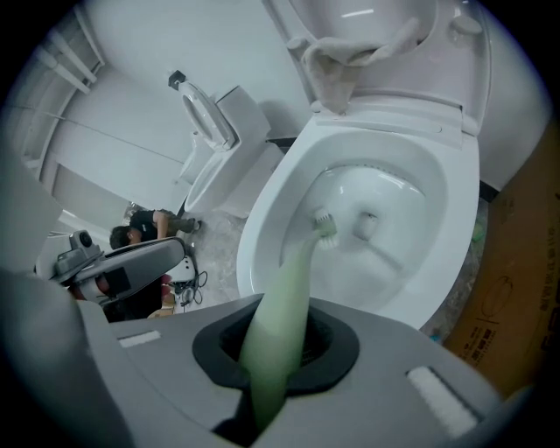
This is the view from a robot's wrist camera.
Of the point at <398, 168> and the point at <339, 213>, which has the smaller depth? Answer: Going with the point at <398, 168>.
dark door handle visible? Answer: No.
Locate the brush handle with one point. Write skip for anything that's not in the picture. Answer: <278, 337>
